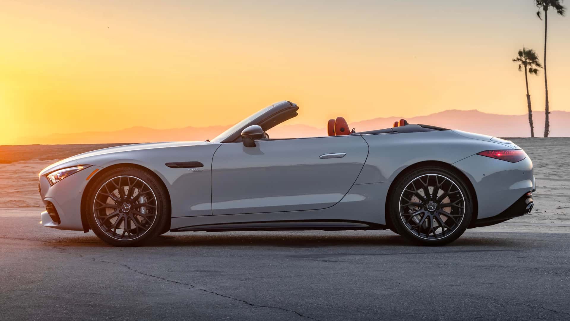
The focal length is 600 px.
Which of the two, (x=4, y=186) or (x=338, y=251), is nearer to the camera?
(x=338, y=251)

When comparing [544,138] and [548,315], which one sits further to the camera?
[544,138]

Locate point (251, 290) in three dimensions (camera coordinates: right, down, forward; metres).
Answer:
(-0.24, 0.91, 4.25)

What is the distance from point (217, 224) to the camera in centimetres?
607

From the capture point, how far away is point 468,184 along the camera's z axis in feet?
20.2

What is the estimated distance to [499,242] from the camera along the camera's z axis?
666cm

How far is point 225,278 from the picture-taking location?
4.68m

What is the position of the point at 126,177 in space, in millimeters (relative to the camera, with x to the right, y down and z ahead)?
(-1641, 176, 6230)

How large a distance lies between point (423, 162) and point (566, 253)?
1.61m

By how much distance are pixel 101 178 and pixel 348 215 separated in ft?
8.43

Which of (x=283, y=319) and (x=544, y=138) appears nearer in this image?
(x=283, y=319)

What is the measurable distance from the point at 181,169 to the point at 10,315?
2734 millimetres

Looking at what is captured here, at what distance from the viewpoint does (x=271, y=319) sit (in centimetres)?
349

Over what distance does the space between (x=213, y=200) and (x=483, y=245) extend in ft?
9.38

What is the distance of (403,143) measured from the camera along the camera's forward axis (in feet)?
20.4

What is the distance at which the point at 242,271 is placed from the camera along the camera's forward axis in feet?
16.2

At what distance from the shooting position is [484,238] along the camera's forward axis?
7.02m

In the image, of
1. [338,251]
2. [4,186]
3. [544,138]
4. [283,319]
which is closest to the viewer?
[283,319]

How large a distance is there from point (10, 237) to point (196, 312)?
4.53 m

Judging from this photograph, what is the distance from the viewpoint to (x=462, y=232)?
6.13m

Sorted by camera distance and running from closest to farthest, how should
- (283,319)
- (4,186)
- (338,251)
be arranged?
(283,319) < (338,251) < (4,186)

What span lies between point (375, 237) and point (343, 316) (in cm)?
381

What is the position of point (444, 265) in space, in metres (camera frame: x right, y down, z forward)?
(1.36, 0.90, 5.14)
